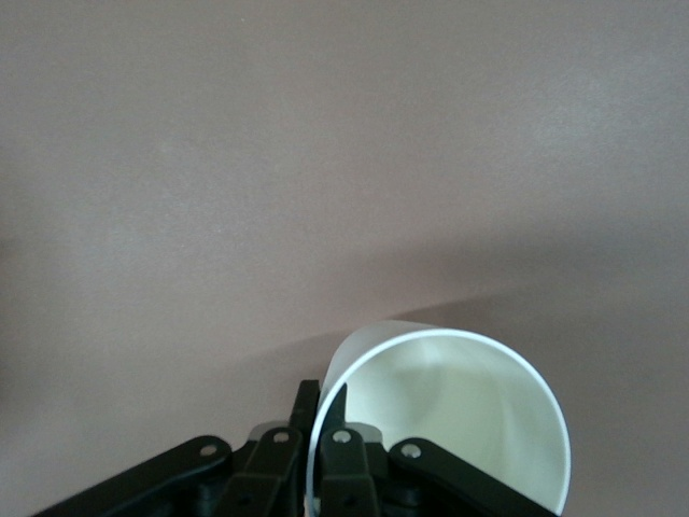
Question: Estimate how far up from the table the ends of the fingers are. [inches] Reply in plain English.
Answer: The drop is 2.8 inches.

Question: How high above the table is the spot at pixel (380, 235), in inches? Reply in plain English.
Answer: It's 0.0 inches up.

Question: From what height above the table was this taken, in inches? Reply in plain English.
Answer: It's 9.1 inches up.

